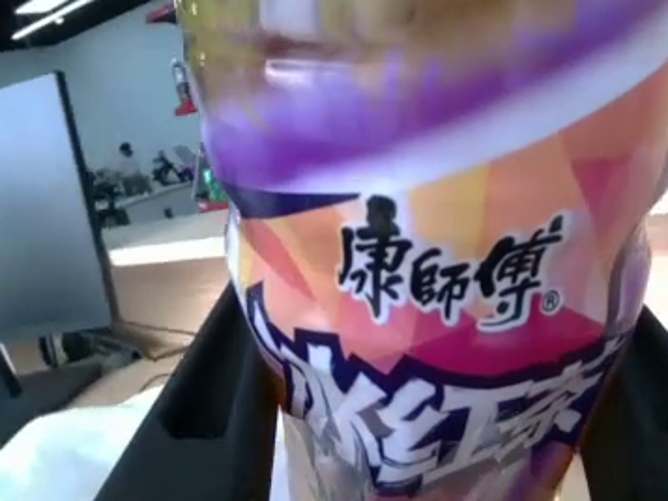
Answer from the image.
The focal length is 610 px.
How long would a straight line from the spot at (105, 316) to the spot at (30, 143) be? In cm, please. 21.7 cm
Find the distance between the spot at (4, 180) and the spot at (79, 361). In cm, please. 30.8 cm
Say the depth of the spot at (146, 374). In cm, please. 81.6 cm
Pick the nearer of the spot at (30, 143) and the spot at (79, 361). The spot at (30, 143)
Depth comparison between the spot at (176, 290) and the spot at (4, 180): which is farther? The spot at (176, 290)
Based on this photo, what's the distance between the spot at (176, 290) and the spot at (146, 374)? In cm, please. 12.1 cm
